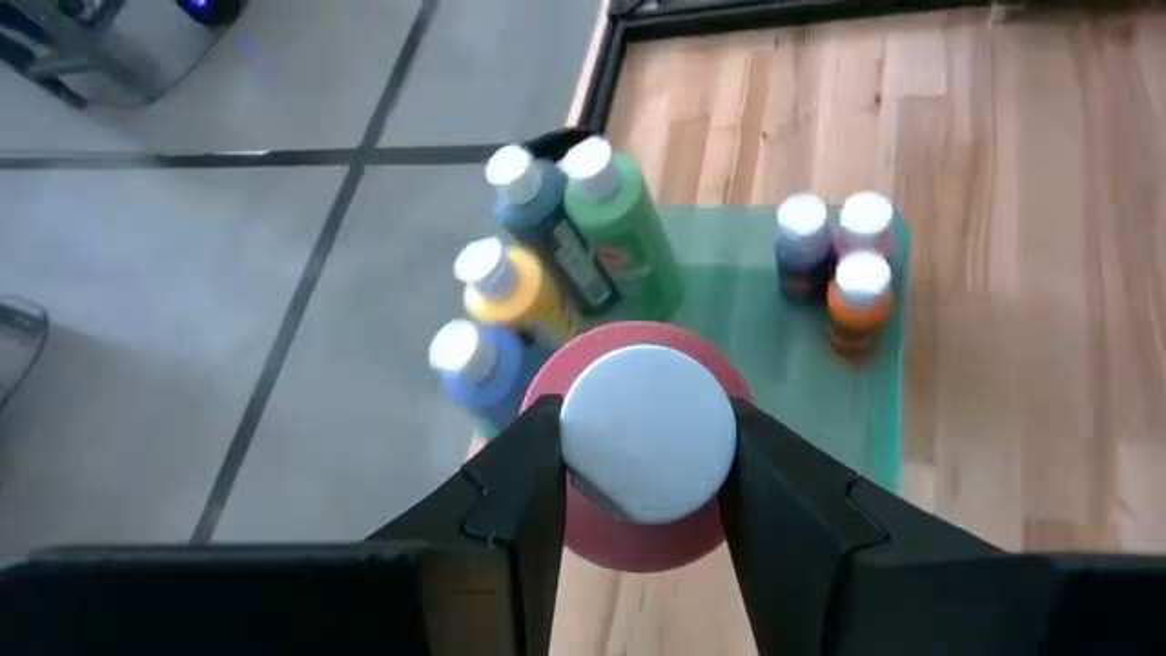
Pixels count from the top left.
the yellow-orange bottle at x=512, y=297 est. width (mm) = 45
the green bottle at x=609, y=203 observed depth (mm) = 341
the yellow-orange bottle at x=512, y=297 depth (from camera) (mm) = 344
